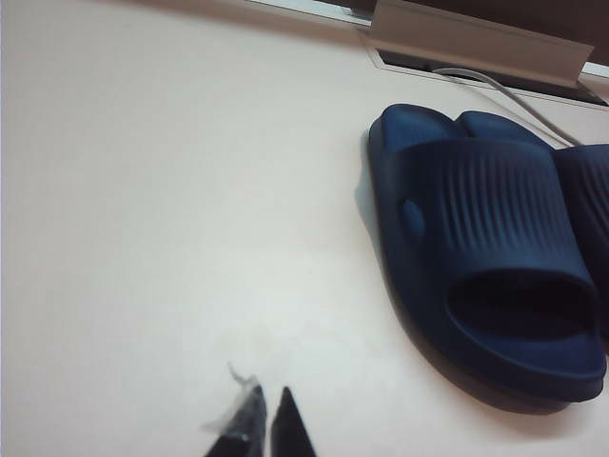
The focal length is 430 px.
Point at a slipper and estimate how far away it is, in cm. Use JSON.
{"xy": [487, 270], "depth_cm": 23.5}
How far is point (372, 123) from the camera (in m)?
0.432
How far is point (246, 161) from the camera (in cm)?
33.4
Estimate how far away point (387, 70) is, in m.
0.546
